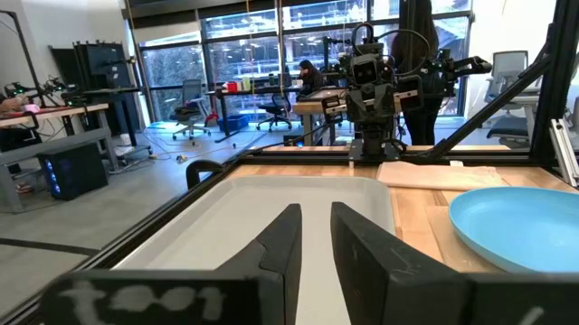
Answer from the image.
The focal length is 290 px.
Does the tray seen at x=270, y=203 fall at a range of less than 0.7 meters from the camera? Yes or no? yes
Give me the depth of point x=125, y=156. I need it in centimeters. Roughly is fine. I'd say 402 centimeters.
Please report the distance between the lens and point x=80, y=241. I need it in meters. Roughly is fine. Roughly 2.15 meters.
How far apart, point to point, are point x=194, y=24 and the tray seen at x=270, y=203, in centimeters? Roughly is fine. Estimated: 512 centimeters.
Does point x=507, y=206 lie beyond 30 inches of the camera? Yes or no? no
